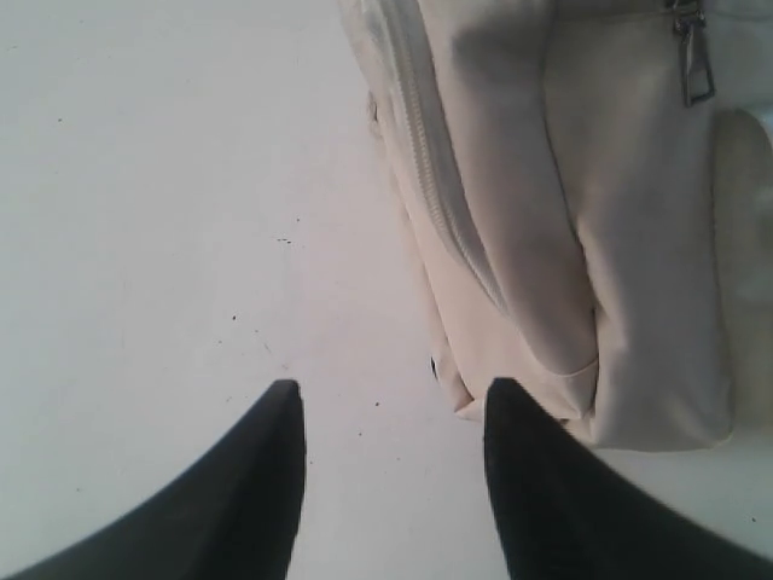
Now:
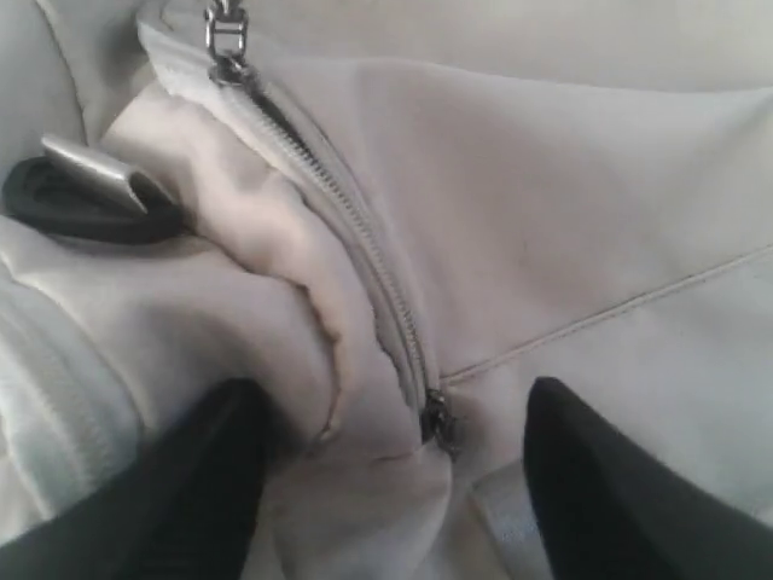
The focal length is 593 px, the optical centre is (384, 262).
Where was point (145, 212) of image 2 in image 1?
out of view
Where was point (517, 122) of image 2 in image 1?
out of view
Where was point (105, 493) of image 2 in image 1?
on the gripper
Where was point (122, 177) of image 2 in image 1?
out of view
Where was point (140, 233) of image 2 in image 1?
out of view
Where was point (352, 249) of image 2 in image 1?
out of view
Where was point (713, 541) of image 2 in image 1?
on the gripper
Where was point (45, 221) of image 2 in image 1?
out of view
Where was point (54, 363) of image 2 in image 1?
out of view
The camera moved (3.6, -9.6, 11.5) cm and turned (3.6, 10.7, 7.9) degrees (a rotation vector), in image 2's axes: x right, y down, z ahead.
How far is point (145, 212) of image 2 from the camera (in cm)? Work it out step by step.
Match in image 1: out of view, so can't triangulate
Estimated depth ≈ 12.4 cm
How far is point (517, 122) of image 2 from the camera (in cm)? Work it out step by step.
Match in image 1: out of view, so can't triangulate
Estimated depth ≈ 19.2 cm
